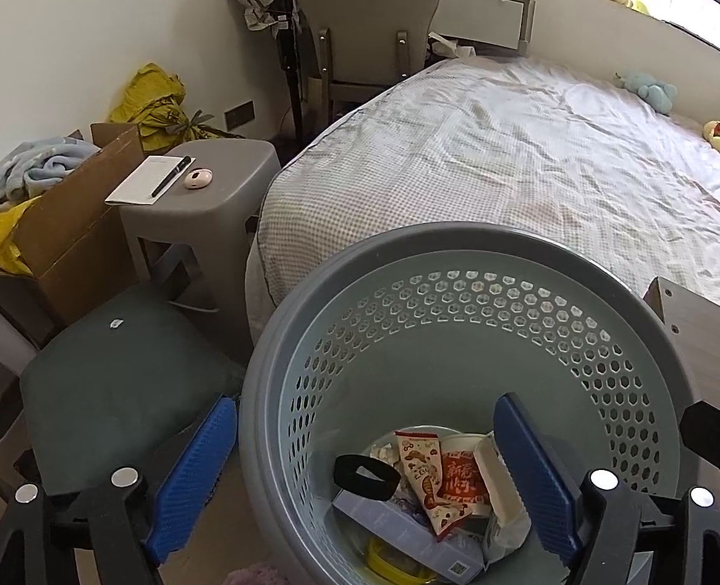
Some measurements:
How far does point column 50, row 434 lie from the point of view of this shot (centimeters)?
That's 41.9 cm.
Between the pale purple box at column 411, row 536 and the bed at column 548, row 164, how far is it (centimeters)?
That's roughly 60.0 cm.
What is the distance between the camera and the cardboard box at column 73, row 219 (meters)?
0.630 m from the camera.
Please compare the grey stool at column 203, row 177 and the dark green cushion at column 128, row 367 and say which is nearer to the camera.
The nearer one is the dark green cushion.
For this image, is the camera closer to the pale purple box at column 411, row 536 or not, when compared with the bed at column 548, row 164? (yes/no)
Yes
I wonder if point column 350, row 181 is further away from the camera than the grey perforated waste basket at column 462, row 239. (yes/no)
Yes
